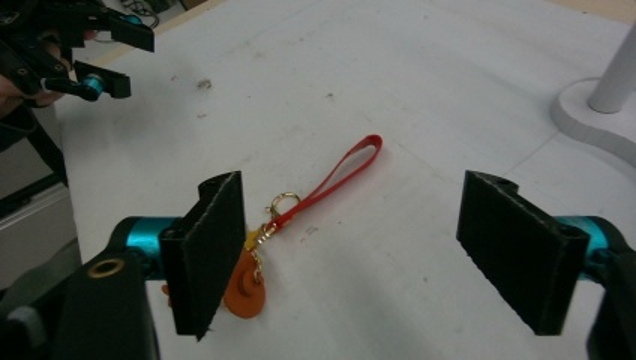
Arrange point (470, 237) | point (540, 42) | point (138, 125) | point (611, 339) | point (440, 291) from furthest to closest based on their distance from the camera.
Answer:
point (138, 125), point (540, 42), point (440, 291), point (470, 237), point (611, 339)

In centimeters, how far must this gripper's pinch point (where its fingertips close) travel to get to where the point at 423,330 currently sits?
11.8

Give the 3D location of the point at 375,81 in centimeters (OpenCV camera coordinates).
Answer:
(5.6, -9.5, 31.6)

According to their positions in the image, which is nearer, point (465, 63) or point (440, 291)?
point (440, 291)

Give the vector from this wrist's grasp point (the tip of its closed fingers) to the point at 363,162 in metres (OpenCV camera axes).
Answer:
(0.028, -0.020, 0.149)

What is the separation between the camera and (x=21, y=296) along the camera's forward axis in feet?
1.05

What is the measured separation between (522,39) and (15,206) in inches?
64.09

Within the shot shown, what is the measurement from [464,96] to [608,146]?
106 mm

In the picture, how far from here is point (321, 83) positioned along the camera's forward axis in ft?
1.09

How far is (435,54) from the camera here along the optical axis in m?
0.32

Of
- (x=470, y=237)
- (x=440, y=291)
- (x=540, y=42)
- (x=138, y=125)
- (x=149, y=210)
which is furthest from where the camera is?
(x=138, y=125)

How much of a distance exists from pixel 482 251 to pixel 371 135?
0.18m

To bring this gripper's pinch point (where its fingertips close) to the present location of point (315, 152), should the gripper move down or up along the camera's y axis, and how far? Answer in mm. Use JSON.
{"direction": "up", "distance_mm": 30}

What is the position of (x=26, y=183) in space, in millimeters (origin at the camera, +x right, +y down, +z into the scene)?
(-1130, 16, 1255)

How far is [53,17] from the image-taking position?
0.29 m

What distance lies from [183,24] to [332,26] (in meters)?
0.24

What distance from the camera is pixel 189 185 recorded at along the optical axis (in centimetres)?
28.6

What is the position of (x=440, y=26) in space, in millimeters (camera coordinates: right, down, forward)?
(132, -165, 349)

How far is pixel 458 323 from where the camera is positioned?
0.18 meters

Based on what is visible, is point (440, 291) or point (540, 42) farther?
point (540, 42)

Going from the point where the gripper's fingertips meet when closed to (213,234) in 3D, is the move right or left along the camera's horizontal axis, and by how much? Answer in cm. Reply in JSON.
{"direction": "left", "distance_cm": 3.5}

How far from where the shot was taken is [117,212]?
0.936 feet

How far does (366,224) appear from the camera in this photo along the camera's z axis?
0.752ft

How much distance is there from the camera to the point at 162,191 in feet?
0.95

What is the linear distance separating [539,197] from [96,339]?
0.811 ft

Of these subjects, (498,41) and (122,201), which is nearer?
(122,201)

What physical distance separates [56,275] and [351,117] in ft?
1.07
